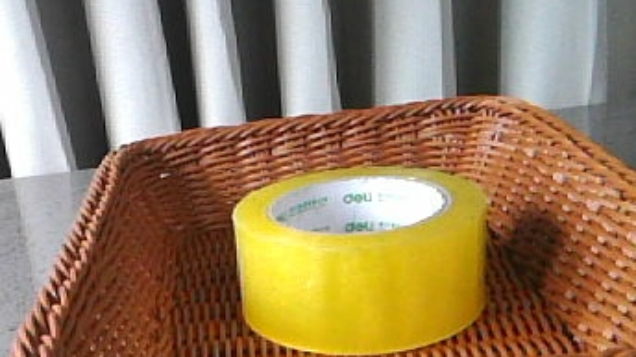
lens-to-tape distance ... 37 cm
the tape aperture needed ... 11 cm
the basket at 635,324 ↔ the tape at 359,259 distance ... 10 cm
